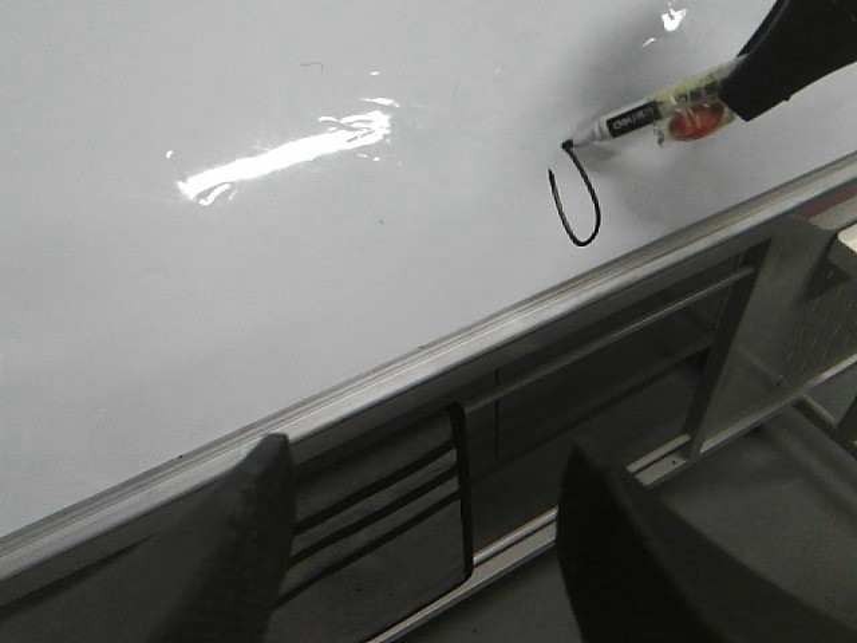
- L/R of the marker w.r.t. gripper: Right
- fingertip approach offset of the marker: 10 inches
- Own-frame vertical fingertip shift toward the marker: Up
